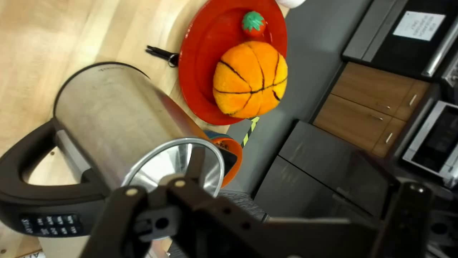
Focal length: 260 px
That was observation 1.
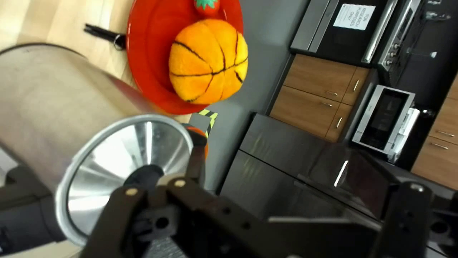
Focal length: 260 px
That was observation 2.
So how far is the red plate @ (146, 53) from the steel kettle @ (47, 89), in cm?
21.3 centimetres
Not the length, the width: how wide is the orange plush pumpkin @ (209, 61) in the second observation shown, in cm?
13.3 centimetres
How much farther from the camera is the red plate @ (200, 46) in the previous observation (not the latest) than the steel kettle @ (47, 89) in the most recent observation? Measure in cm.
23.8 centimetres
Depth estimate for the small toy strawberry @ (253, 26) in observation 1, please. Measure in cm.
46.8 centimetres
